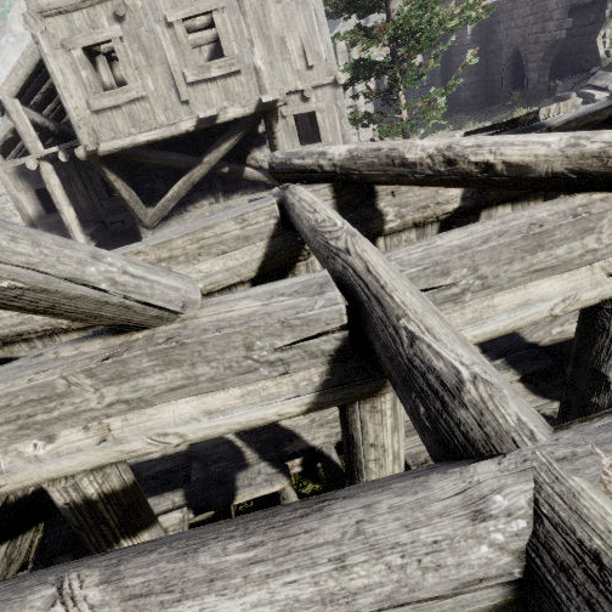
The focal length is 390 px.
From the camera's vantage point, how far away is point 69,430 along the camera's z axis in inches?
95.9

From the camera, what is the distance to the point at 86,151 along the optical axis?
914 centimetres

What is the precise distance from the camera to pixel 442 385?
5.22 ft

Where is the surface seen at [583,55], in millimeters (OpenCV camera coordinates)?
(14791, -13392, 21259)

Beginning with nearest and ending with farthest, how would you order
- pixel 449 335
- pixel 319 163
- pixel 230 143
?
pixel 449 335
pixel 319 163
pixel 230 143

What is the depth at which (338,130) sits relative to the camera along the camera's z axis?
12.5 meters

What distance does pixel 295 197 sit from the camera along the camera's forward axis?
428cm

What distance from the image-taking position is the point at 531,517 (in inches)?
43.3

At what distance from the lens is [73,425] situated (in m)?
2.43

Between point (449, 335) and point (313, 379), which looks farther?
point (313, 379)

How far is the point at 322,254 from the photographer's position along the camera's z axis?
3.25 meters

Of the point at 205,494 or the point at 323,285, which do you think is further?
the point at 205,494

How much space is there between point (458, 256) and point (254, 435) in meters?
4.27

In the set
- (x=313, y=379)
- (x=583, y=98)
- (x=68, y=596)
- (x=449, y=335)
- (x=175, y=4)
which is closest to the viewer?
(x=68, y=596)

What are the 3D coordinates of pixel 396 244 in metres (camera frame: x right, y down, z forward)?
(1.24, -0.84, 5.39)

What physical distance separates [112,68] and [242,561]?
17.7 m

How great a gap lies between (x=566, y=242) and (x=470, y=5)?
13549mm

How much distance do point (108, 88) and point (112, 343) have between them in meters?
13.8

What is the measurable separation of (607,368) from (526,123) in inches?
123

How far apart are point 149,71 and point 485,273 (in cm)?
955

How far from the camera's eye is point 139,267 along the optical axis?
2405mm

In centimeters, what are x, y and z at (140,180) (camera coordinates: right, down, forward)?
(-515, -389, 1190)
